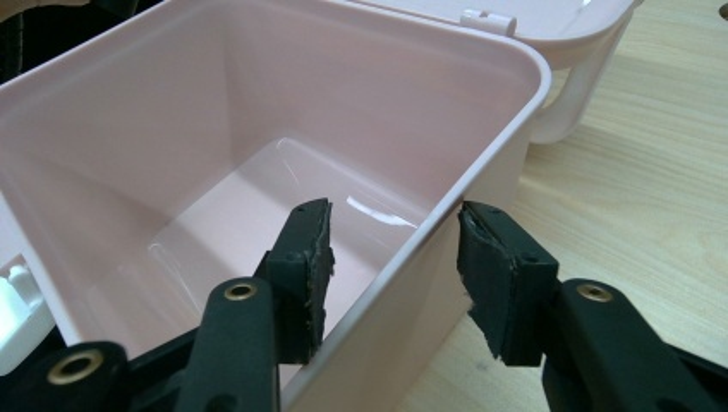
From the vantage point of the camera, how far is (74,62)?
19.5 cm

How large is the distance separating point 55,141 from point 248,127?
120 millimetres

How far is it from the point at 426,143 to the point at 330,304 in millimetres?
107

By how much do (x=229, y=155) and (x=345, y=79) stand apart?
0.125 meters

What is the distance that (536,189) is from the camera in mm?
245

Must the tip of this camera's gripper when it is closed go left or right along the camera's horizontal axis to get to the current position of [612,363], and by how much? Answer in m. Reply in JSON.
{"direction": "right", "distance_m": 0.025}

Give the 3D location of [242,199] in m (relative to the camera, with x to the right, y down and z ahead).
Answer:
(-0.089, -0.004, 0.277)

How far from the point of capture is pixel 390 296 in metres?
0.080

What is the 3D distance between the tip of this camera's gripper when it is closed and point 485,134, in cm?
8.2

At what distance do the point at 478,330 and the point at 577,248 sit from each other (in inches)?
3.09

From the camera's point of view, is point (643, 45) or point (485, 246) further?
point (643, 45)

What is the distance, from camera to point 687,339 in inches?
7.01

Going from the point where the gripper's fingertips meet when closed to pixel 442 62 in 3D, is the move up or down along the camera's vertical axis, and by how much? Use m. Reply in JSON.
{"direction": "up", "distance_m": 0.067}

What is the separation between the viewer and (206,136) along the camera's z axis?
0.268 m

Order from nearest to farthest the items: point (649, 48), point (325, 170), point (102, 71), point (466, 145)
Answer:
1. point (466, 145)
2. point (102, 71)
3. point (325, 170)
4. point (649, 48)

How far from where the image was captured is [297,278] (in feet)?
0.230

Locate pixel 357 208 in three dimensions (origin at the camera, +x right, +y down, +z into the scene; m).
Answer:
(-0.004, 0.002, 0.256)

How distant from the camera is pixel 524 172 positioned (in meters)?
0.255

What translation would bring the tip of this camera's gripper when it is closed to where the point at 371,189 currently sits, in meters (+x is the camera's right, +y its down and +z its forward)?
(-0.003, -0.018, 0.150)

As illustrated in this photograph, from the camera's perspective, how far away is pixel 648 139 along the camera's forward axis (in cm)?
25.4

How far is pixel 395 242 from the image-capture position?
235 mm

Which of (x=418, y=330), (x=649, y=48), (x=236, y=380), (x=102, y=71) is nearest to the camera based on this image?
(x=236, y=380)

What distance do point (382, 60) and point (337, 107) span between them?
61 mm

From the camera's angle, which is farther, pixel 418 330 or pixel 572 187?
pixel 572 187

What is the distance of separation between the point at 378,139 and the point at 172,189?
152 mm

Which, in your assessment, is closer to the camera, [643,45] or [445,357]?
[445,357]

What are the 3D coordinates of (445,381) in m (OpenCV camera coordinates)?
(0.041, 0.088, 0.184)
